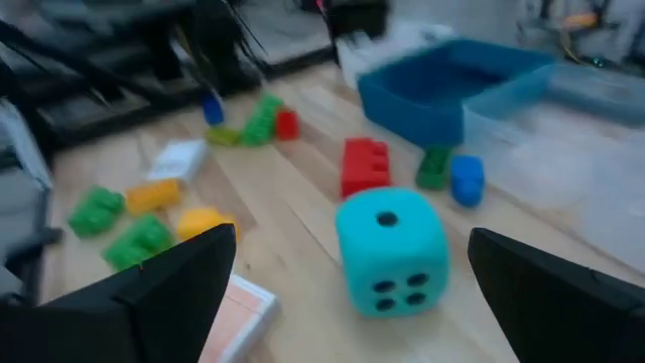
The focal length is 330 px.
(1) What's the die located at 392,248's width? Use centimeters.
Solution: 7.9 cm
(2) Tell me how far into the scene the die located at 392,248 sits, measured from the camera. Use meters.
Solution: 0.236 m
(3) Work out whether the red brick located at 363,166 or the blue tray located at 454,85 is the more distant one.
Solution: the blue tray
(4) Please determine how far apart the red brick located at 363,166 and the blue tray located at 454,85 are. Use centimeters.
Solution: 34.0 cm
